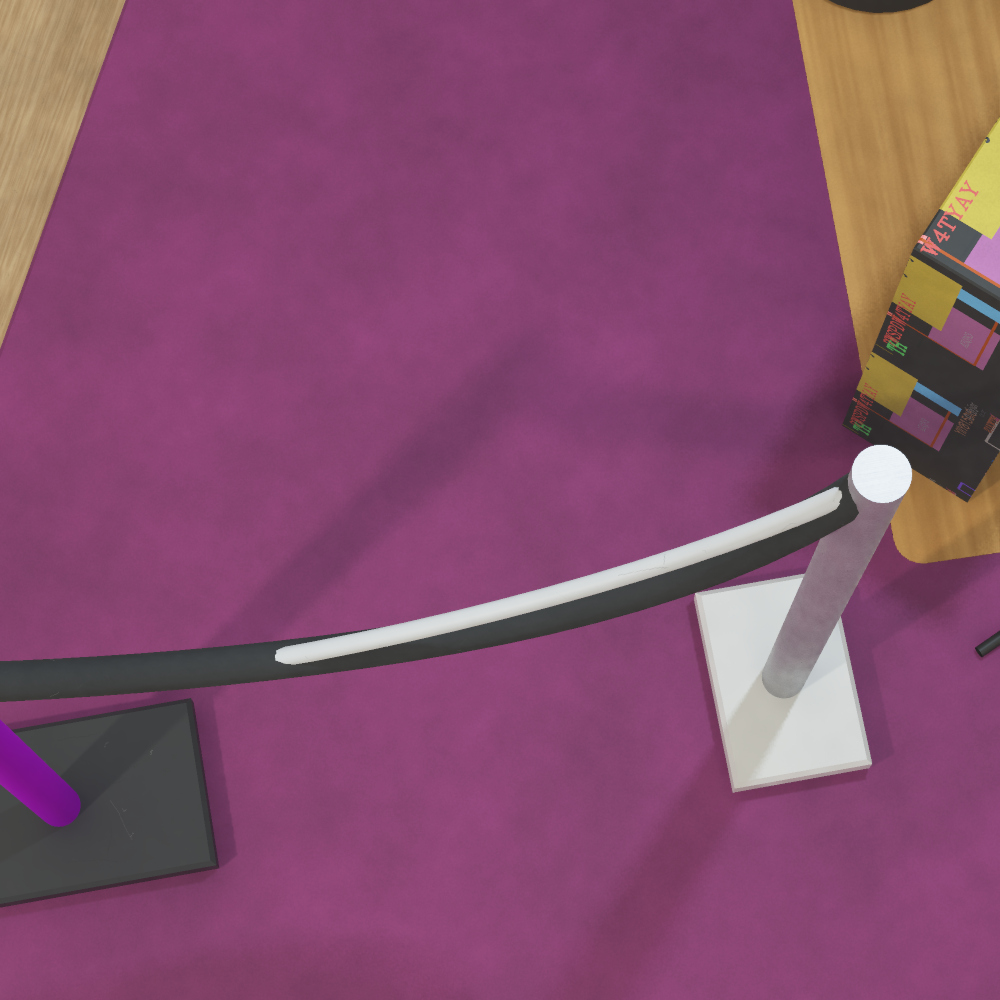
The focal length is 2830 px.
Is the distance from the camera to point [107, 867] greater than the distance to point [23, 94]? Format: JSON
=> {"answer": false}
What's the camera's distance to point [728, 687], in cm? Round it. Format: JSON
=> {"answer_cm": 115}
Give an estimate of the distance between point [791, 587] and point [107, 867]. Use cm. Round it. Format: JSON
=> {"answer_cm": 30}
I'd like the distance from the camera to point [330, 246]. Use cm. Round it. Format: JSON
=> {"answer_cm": 122}
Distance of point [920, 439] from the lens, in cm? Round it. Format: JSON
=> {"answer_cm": 115}
